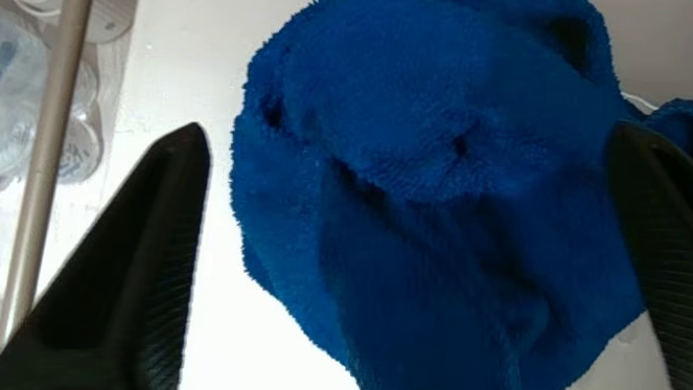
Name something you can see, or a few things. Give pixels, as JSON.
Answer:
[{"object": "towel", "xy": [430, 209]}]

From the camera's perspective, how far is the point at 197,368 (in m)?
0.265

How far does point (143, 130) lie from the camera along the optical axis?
10.88 inches

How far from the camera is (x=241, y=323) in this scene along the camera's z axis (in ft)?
0.866

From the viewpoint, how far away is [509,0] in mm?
191

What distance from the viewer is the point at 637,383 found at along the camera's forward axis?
0.772 ft

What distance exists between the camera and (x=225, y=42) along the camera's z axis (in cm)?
27.6

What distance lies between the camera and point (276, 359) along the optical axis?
26.0 centimetres

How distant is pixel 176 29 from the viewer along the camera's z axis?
0.915ft
